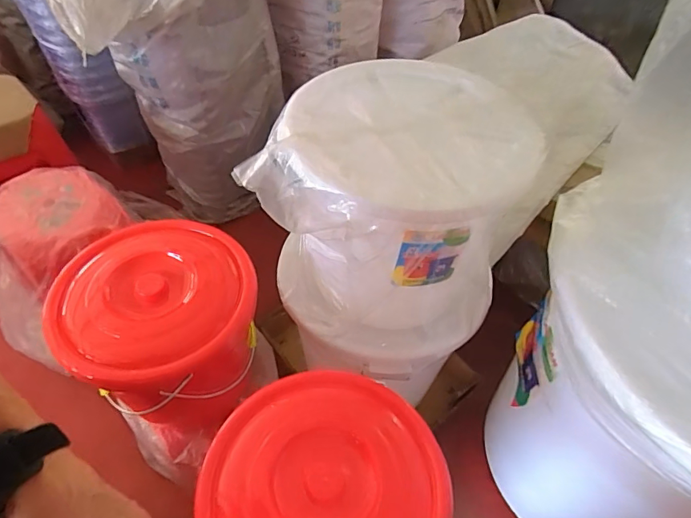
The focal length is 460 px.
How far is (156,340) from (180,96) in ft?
2.846

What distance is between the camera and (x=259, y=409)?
65.4 cm

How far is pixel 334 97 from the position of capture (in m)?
0.768

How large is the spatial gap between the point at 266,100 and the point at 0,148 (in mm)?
754

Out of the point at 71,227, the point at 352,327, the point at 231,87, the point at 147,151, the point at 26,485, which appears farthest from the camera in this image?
the point at 147,151

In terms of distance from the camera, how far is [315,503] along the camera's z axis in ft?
1.889

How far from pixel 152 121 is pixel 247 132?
305mm

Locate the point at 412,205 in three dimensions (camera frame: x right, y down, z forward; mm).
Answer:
(87, -70, 602)

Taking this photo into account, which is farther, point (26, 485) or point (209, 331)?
point (209, 331)

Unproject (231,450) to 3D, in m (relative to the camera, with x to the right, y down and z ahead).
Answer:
(-0.158, 0.266, 0.621)

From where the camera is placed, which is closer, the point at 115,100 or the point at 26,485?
the point at 26,485

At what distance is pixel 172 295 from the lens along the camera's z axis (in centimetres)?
76.8

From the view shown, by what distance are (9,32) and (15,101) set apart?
0.688 meters

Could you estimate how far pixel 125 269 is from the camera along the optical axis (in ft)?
2.575

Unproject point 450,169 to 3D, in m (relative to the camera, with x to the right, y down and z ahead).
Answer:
(0.151, -0.128, 0.662)

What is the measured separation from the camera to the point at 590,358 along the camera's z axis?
2.044ft

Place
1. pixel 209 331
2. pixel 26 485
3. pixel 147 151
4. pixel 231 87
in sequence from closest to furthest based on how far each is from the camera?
pixel 26 485 < pixel 209 331 < pixel 231 87 < pixel 147 151

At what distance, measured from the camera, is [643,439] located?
58.9 cm

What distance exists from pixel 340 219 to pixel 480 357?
3.957 ft

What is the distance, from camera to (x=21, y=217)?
1128mm

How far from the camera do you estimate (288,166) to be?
655 mm

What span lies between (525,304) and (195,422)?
3.613 feet

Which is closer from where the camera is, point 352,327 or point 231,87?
point 352,327
